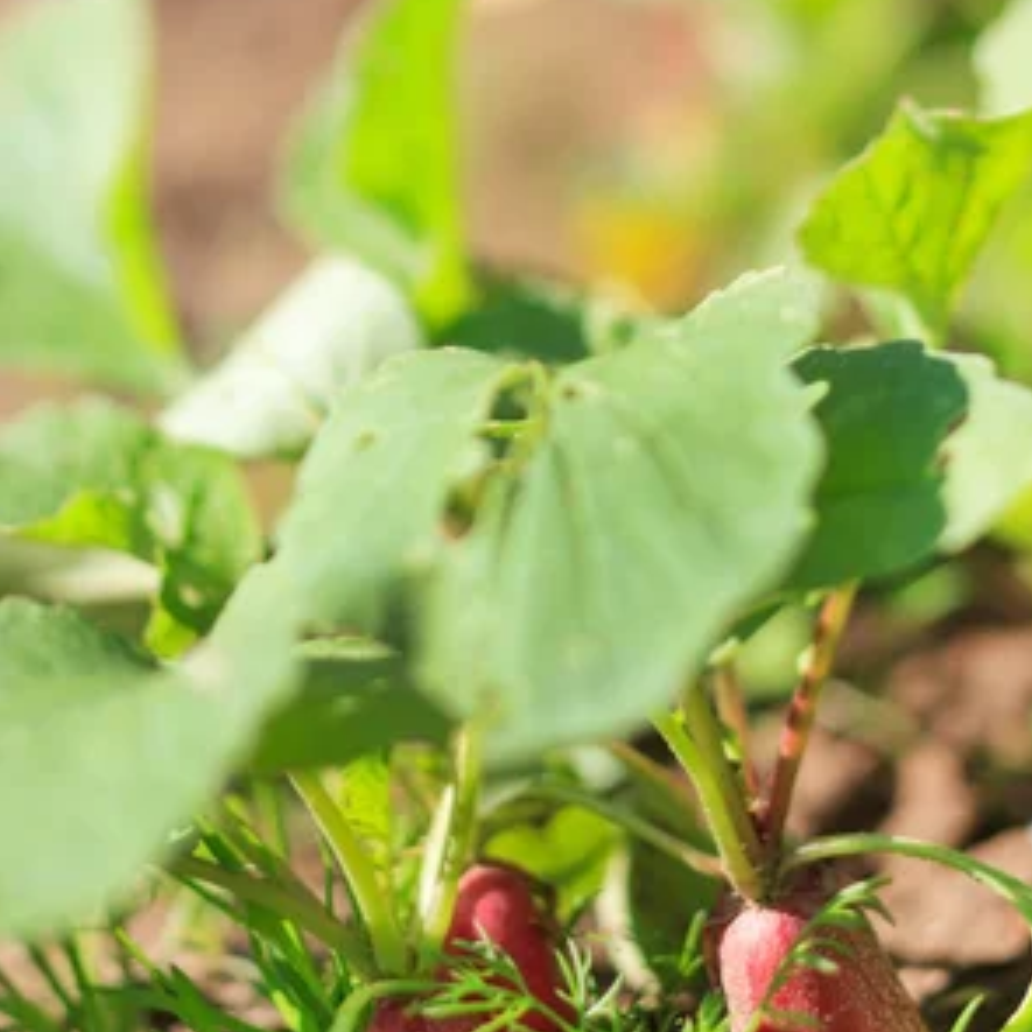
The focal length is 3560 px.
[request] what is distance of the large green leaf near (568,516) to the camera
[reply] 0.326 m
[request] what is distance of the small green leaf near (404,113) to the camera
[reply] 0.439 m
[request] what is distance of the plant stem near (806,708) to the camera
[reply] 0.370 m
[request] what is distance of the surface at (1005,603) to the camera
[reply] 0.502 m
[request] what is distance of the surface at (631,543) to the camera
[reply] 0.321 m
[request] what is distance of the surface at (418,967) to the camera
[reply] 0.366 m
